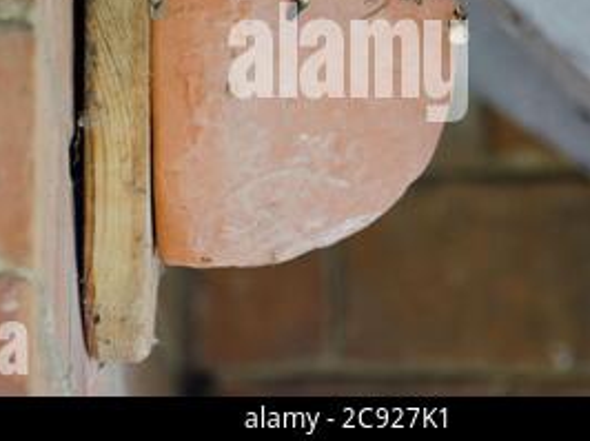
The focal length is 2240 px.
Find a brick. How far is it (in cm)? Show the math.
Position in the image: (258, 313)
Opposite edges: (187, 333), (322, 298)
Apparent size = √((322 − 187)² + (333 − 298)²) = 139 px
Real size ≈ 6.1 cm
Depth = focal length × real size / apparent size = 2240 × 6.1 / 139 = 98.3 cm
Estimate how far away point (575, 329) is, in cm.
95.9
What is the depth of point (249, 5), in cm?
51.9
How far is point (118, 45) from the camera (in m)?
0.517
